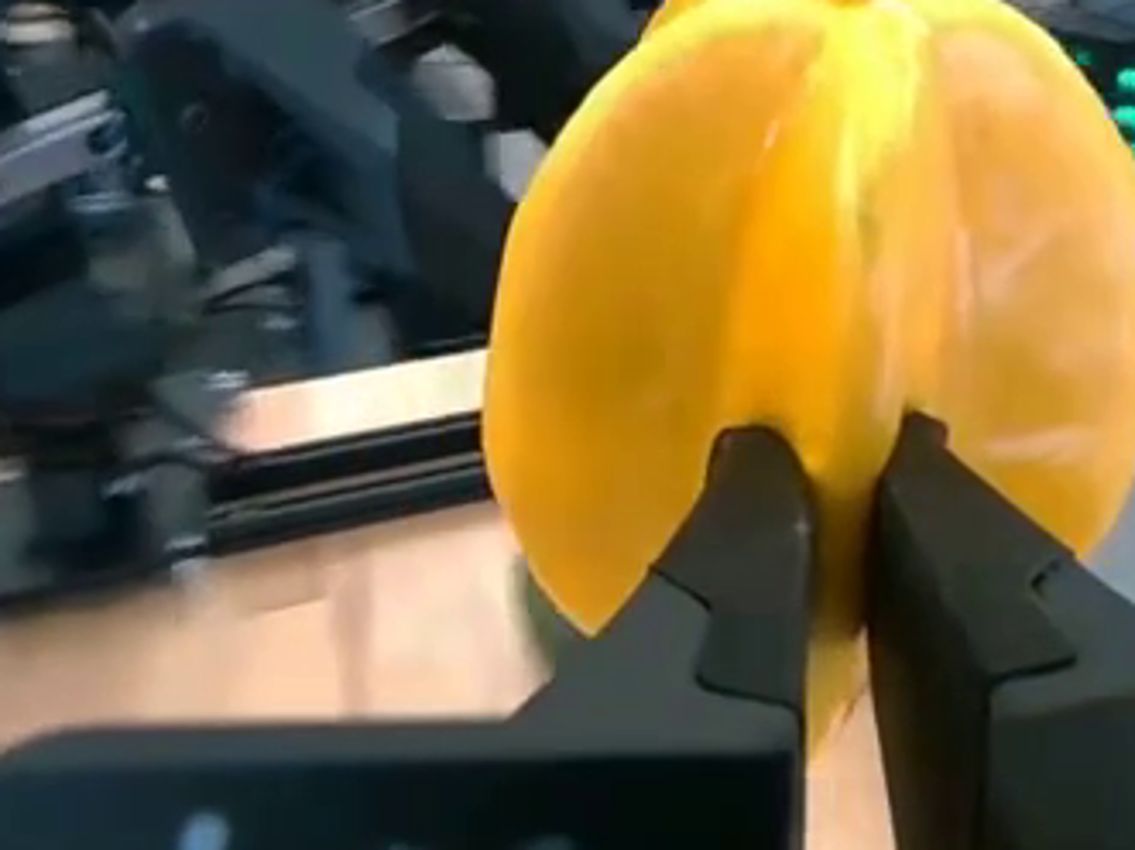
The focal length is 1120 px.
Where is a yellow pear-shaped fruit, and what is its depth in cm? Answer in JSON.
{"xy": [831, 245], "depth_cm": 9.6}
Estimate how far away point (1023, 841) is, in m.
0.057
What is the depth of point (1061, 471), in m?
0.112
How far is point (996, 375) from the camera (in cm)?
10.8
